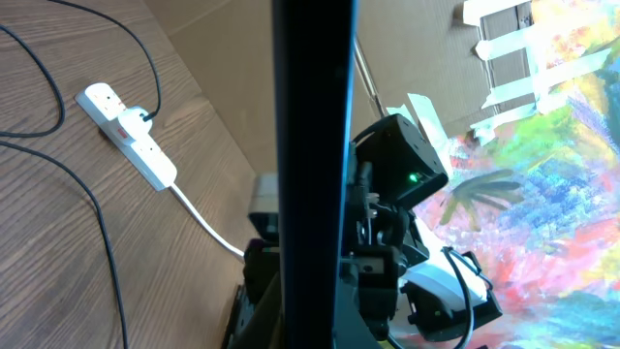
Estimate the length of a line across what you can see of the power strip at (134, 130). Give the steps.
True size ~ 6.1 cm
Edges: (117, 146), (144, 122)
Apparent size = sqrt((144 - 117)**2 + (146 - 122)**2) = 36 px
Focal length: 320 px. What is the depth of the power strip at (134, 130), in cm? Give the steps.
Depth = focal length * true size / apparent size = 320 * 6.1 / 36 = 54.2 cm
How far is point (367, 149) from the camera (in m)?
0.240
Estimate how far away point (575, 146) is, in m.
0.954
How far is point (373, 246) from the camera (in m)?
0.210
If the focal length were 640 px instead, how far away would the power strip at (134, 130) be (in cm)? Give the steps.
Depth = focal length * true size / apparent size = 640 * 6.1 / 36 = 108.4 cm
